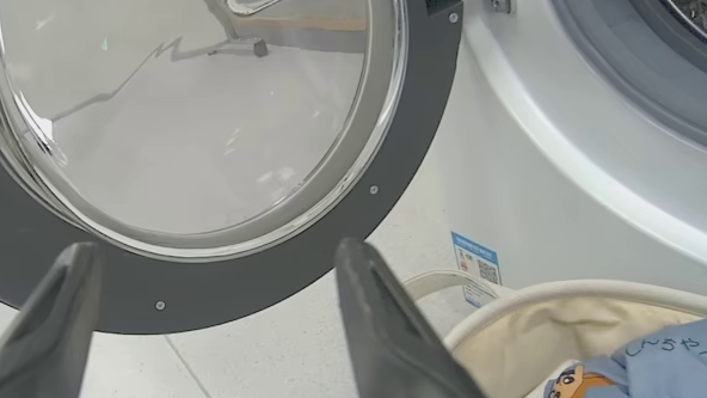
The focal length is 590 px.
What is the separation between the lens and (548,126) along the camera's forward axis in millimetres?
562

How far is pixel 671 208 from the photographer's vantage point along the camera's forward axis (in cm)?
51.5

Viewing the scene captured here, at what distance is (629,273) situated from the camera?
1.829ft

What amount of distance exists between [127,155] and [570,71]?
0.36 metres

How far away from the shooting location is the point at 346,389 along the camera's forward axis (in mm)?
774

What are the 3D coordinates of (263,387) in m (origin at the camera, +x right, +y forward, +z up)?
(-0.123, 0.797, -0.257)

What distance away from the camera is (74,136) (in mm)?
383

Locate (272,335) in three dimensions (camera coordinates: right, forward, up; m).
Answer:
(-0.123, 0.889, -0.207)

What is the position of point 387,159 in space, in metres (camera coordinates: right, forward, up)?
(0.027, 0.527, 0.034)

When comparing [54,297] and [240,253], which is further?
[240,253]

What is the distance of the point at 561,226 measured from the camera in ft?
1.94

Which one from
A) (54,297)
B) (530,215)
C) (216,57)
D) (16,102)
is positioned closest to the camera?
(54,297)

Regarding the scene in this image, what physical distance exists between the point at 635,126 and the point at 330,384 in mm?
478

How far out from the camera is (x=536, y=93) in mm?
558

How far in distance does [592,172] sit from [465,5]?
7.04 inches

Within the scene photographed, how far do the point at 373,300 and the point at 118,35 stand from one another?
1.155 ft

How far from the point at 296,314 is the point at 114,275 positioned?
0.51 m

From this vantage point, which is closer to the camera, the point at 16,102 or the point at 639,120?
the point at 16,102

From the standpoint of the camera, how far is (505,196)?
2.083 ft

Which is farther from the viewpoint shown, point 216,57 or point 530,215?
point 530,215

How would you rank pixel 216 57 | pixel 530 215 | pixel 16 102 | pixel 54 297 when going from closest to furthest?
pixel 54 297 → pixel 16 102 → pixel 216 57 → pixel 530 215

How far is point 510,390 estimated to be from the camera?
54.7 cm

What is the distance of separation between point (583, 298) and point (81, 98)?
17.14 inches
